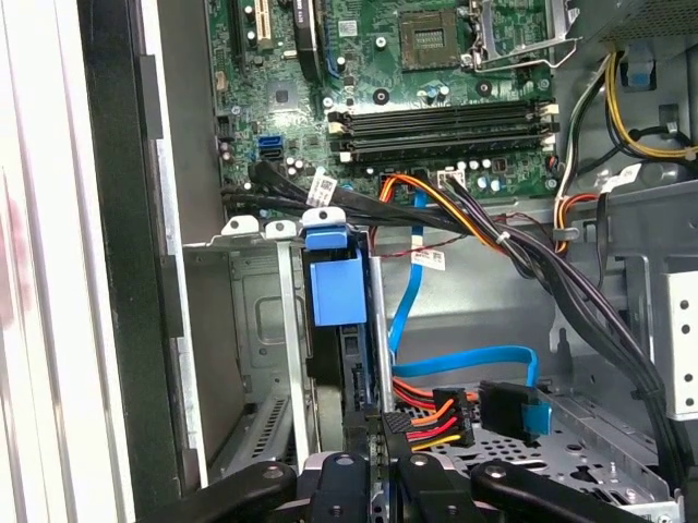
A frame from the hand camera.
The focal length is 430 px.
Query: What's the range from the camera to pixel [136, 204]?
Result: 15.9 centimetres
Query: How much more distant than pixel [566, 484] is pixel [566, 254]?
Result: 8.2 centimetres
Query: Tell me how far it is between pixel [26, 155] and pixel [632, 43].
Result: 44.7 centimetres
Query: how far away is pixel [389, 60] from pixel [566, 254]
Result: 18.5 centimetres
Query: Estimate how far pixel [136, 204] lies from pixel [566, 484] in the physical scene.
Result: 23.1 centimetres
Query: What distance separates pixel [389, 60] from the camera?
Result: 31.3 centimetres
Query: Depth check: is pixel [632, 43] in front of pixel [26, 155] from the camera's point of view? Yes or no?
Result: yes
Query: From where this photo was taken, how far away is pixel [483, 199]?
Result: 31.8 centimetres
